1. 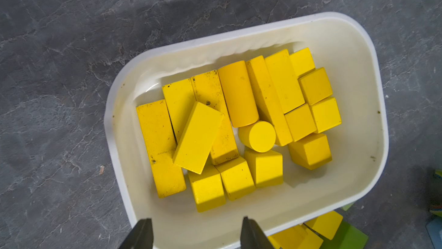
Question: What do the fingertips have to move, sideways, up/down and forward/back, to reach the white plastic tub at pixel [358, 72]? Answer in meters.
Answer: 0.160 right, 0.035 up and 0.134 forward

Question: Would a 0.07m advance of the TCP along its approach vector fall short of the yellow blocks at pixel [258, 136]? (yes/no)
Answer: yes

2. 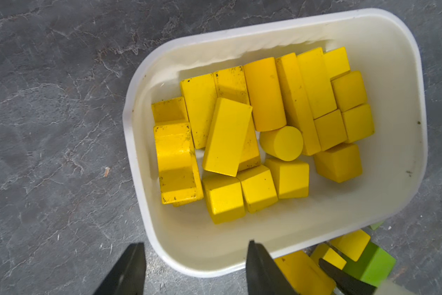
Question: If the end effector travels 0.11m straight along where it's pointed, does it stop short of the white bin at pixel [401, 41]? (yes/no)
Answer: yes

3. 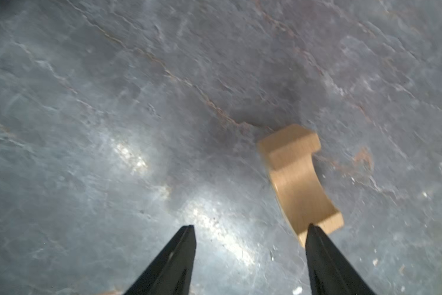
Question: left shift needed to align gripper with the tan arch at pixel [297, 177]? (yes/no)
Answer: no

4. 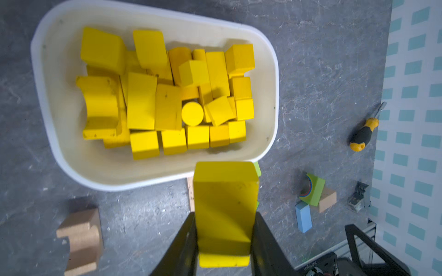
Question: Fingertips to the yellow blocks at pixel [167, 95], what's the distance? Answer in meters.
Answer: 0.148

